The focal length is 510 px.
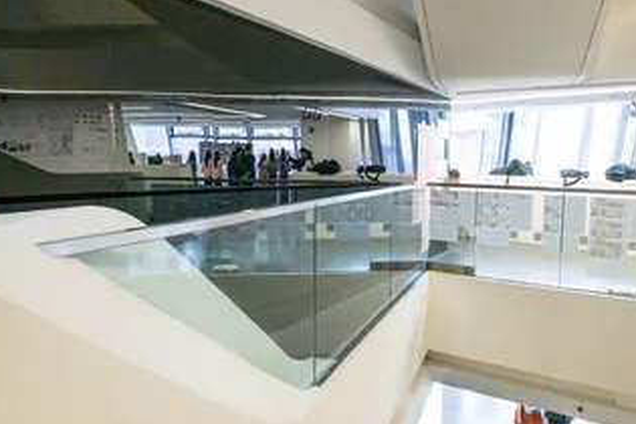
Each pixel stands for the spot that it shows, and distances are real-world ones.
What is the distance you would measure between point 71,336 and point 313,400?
77.3 inches

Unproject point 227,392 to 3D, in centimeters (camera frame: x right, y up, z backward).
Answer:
(-36, -75, -213)

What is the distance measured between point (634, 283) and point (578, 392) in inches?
57.2

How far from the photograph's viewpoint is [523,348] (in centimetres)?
572

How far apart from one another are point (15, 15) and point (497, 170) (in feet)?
26.3

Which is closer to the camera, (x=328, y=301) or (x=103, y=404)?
(x=103, y=404)

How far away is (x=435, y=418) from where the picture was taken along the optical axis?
8.91 metres

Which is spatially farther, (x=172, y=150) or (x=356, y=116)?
(x=356, y=116)

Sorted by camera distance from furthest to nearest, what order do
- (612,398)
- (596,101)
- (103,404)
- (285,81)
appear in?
(596,101) → (612,398) → (285,81) → (103,404)

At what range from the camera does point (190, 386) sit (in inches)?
73.4

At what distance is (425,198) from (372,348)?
251 centimetres

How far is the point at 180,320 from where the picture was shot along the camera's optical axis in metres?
1.90

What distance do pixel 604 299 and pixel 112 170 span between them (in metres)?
4.98

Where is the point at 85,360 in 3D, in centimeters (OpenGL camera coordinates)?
(-60, -40, -143)

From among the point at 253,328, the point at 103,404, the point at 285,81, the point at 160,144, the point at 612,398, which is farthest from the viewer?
the point at 612,398

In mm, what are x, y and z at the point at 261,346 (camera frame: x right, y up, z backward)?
(-266, -675, -2565)

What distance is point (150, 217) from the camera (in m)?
2.49

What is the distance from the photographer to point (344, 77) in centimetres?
477

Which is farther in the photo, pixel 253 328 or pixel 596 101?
pixel 596 101

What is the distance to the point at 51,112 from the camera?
246 centimetres

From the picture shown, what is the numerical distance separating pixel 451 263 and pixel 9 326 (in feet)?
18.4

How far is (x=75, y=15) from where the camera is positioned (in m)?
2.39

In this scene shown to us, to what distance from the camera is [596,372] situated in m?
5.24
